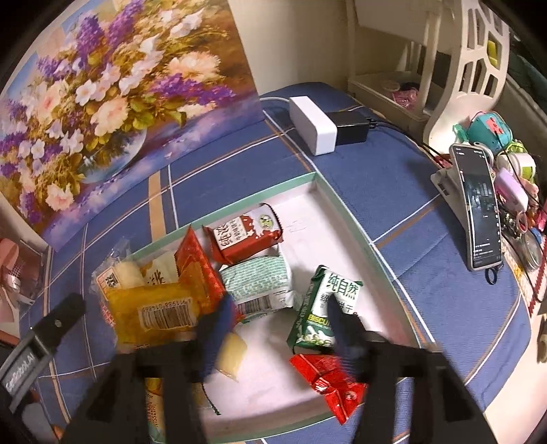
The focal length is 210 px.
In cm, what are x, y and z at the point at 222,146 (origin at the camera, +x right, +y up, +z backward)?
(-9.3, 16.0, -32.5)

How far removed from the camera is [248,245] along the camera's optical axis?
207mm

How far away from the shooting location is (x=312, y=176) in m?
0.234

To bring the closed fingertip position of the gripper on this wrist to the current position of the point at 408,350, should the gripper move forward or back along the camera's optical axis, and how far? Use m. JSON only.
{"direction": "back", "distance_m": 0.065}

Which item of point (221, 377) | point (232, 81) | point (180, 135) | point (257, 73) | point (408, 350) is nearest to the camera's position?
point (408, 350)

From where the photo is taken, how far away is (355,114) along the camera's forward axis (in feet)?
0.875

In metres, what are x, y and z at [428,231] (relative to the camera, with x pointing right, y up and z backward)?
(0.188, 0.011, -0.210)

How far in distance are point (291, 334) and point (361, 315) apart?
0.074 metres

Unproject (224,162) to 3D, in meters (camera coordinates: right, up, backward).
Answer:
(-0.081, 0.122, -0.306)

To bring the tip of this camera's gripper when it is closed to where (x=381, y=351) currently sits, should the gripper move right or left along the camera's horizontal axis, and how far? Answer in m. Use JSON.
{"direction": "right", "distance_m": 0.039}

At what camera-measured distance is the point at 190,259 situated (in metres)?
0.206

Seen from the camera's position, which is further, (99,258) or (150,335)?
(99,258)

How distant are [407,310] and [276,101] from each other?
42.9 centimetres

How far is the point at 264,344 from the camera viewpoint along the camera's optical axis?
187 mm

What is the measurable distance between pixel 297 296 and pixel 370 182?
0.177 meters

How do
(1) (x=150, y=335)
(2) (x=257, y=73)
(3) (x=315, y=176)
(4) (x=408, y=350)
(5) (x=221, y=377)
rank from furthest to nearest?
(2) (x=257, y=73) > (3) (x=315, y=176) > (5) (x=221, y=377) > (1) (x=150, y=335) > (4) (x=408, y=350)

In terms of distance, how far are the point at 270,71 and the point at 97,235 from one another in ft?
1.628

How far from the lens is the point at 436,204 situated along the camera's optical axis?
22.3 cm

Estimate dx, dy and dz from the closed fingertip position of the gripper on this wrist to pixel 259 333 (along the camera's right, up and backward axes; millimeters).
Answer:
(-18, -56, -63)

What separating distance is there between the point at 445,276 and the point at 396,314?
0.089 meters

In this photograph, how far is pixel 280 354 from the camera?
0.181m

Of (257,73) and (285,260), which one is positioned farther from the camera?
(257,73)

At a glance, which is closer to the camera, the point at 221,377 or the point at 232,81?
the point at 221,377

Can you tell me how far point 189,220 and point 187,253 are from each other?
7.3 cm

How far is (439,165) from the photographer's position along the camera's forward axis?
0.252m

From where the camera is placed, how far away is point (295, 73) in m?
0.376

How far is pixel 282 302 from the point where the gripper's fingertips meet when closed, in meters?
0.049
